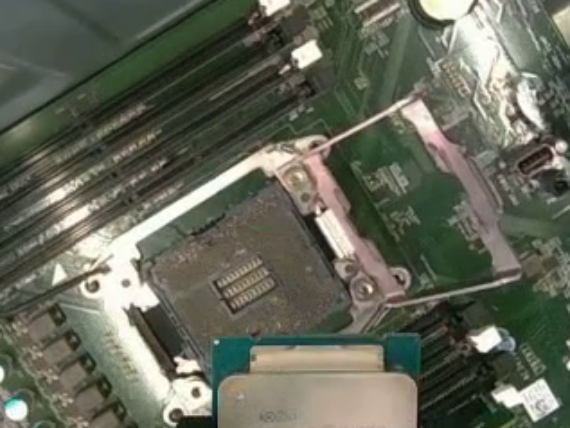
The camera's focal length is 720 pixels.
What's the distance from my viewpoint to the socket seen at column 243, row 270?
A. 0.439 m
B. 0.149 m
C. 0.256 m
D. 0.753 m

C. 0.256 m

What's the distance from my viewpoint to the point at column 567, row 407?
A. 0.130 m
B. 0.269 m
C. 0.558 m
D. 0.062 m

B. 0.269 m

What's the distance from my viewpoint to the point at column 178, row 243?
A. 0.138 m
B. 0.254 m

B. 0.254 m

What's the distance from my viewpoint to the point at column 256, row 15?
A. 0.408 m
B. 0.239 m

B. 0.239 m

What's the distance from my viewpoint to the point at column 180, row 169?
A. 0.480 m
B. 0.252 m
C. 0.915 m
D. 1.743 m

B. 0.252 m

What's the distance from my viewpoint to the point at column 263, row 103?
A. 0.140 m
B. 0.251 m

B. 0.251 m

